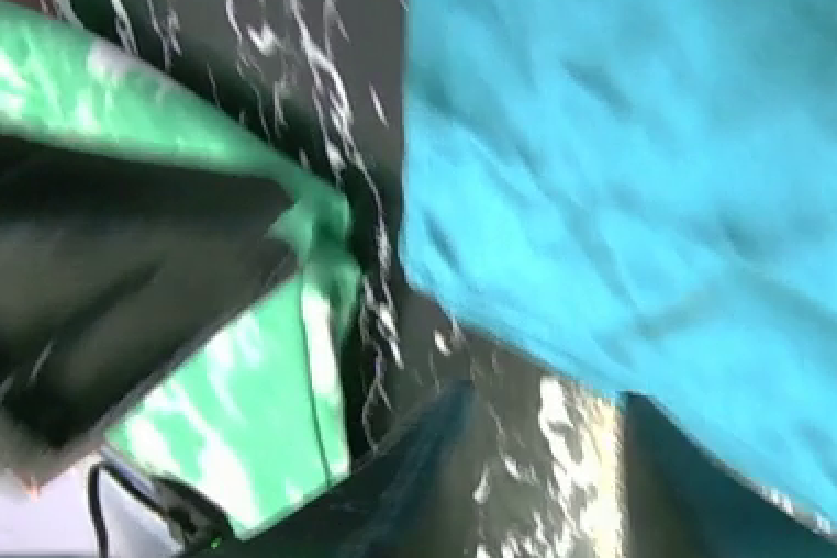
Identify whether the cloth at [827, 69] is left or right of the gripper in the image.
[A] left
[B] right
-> B
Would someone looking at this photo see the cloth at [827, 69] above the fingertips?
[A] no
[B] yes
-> B
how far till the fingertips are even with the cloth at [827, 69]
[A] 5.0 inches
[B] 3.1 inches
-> B
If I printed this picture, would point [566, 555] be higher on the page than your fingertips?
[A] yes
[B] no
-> B
